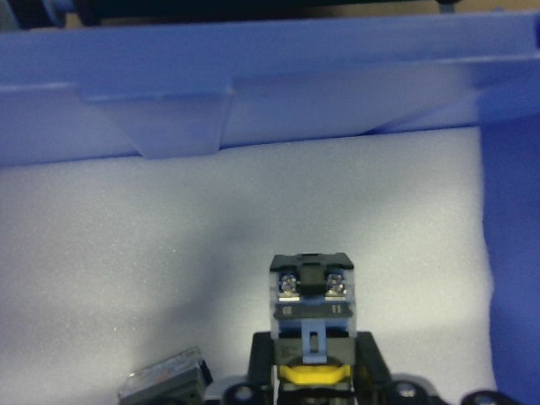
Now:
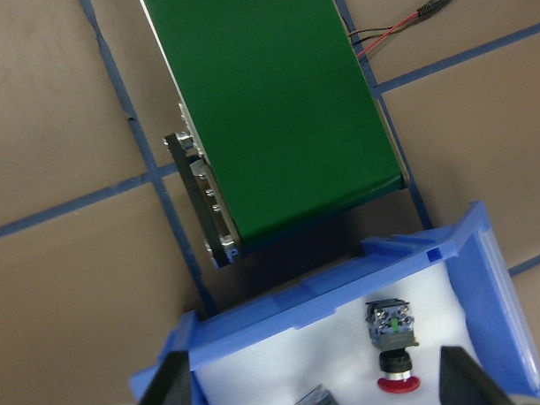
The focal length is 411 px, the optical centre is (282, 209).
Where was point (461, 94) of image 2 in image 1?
out of view
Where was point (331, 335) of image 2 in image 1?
[242, 258]
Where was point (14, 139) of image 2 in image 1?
out of view
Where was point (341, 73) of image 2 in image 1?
out of view
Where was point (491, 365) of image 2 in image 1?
[514, 388]
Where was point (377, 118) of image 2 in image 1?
out of view
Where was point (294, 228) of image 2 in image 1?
out of view
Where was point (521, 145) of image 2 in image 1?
out of view
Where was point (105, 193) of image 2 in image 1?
out of view
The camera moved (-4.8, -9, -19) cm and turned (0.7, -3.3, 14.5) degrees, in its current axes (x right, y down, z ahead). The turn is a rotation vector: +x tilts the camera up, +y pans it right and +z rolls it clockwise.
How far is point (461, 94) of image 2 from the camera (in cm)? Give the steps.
In image 1: out of view, so can't triangulate
Depth ~ 44.1 cm
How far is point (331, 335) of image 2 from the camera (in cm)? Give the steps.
In image 1: (242, 258)
Lens distortion: small
Without the rotation = (242, 258) rotated by (-0.7, 3.3, -14.5) degrees = (280, 268)
Parallax in y = 268 - 335 = -67 px
Pixels from centre = 268 - 209 = 59 px
Depth = (focal length * move down - pixels from centre * move ahead) / parallax = (411 * (-9) - 59 * (-19)) / (-67) = (-3699 - (-1121)) / (-67) = -2578 / (-67) = 38.5 cm
